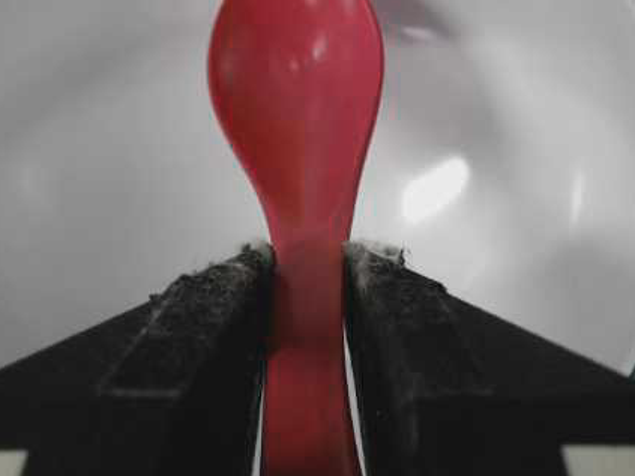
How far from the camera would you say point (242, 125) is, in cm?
17.6
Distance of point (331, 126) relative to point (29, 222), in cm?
8.1
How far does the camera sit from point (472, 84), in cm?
21.9
